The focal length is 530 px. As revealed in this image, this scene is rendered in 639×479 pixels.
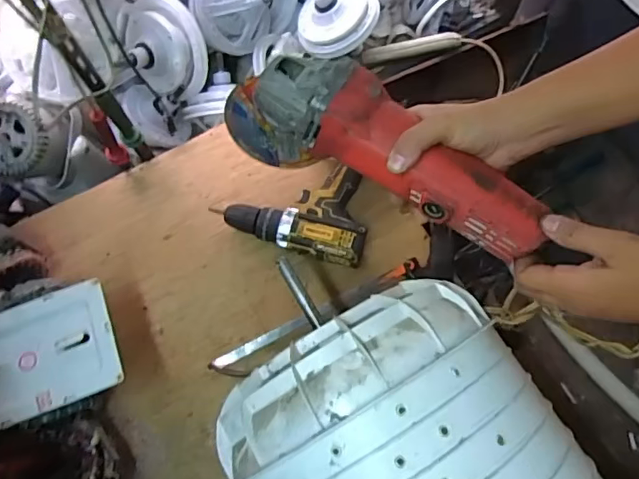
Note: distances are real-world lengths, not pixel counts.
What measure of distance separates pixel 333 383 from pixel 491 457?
127 millimetres

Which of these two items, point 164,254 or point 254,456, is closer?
point 254,456

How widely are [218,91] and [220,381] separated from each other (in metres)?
0.46

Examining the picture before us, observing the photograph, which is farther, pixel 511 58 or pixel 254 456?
pixel 511 58

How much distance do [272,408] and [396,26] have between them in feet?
2.77

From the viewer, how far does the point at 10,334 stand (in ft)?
2.00

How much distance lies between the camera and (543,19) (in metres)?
1.01

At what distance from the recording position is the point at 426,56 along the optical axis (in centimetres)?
96.4

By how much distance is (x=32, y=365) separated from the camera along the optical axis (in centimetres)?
59.9

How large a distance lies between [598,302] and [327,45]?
65.1cm

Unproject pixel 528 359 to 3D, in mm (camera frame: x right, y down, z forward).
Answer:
(408, 235, 1054)

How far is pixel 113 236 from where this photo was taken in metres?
0.77

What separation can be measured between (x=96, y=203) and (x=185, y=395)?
31.2 centimetres

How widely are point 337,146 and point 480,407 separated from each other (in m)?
0.23

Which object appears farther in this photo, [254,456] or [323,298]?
[323,298]

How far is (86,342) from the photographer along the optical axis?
24.10 inches

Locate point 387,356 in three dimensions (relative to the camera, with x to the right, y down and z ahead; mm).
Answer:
(52, 90, 415)

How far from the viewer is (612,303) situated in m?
0.39

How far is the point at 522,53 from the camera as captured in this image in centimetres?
104.3

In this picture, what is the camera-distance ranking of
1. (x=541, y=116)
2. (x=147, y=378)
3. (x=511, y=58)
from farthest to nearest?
(x=511, y=58)
(x=147, y=378)
(x=541, y=116)

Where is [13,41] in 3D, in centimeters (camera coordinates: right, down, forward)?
(-47.5, -30.7, 81.7)

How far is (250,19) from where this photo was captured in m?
0.91

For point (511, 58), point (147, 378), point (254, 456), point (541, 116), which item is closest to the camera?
point (541, 116)
